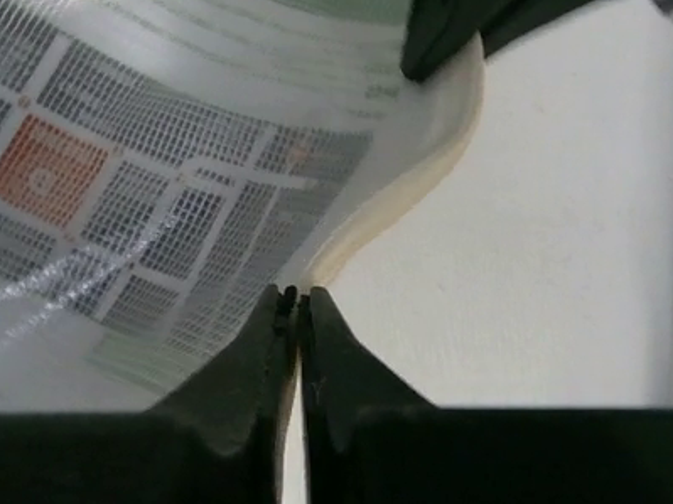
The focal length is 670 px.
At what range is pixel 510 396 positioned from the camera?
309 mm

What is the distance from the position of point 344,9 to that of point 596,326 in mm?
191

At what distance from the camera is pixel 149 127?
0.827 ft

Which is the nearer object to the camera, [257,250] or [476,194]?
[257,250]

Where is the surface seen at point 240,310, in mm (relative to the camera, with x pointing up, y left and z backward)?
(-23, 38, -260)

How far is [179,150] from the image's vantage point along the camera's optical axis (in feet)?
0.839

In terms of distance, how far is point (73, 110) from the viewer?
0.243 meters

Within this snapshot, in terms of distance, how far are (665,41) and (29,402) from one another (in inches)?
13.65

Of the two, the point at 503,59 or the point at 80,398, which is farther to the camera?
the point at 503,59

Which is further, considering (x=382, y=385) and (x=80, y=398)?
(x=80, y=398)

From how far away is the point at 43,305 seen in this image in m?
0.239

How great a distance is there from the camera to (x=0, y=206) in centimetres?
23.4

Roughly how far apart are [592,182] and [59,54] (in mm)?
250

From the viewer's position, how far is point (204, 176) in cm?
25.8

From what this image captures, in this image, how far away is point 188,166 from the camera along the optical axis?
0.842ft

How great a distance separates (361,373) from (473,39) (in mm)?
131

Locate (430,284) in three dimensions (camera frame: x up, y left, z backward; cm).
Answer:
(-1.4, -4.1, -29.6)

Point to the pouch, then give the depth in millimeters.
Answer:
(90,127), 245 millimeters
